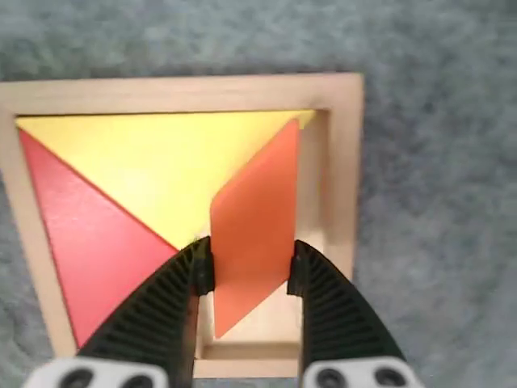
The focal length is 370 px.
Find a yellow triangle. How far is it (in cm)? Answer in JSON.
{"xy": [162, 170], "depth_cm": 12.9}
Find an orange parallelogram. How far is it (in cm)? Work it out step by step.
Position in the image: (254, 234)
Edges: (210, 226), (294, 230)
Size in the image = √((294 − 210)² + (230 − 226)²) = 84 px
Real size ≈ 2.7 cm
Depth = focal length × real size / size in the image = 370 × 2.7 / 84 = 11.9 cm
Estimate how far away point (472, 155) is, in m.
0.131
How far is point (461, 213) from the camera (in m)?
0.139
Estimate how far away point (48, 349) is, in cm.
16.9
